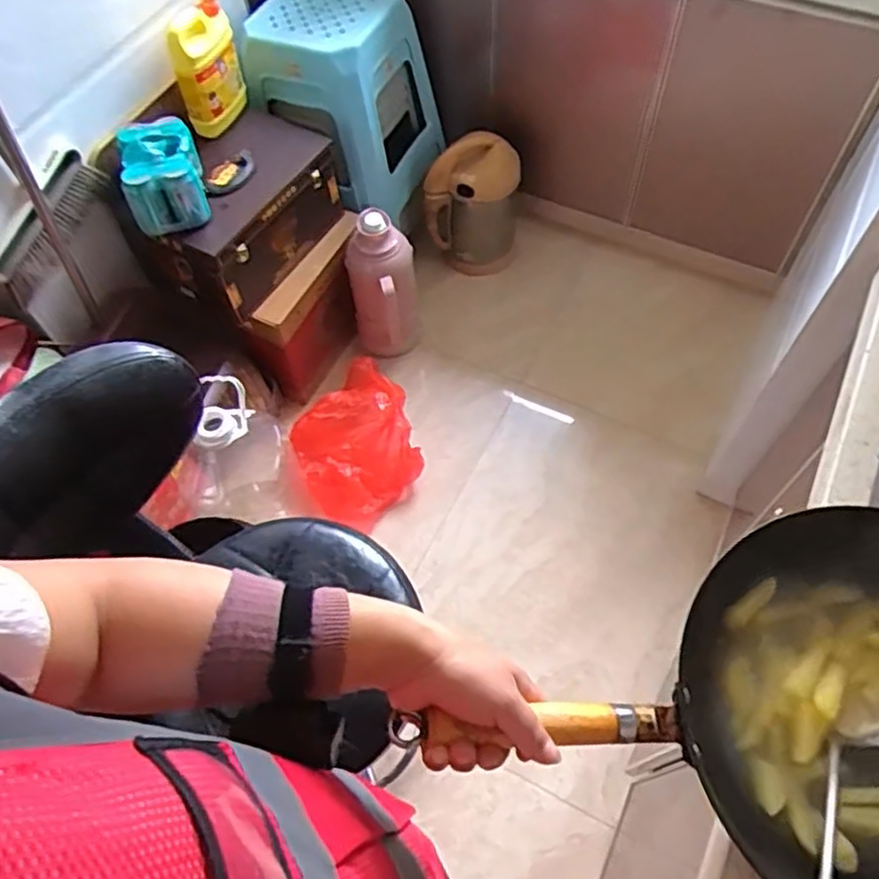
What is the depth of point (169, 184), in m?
1.25
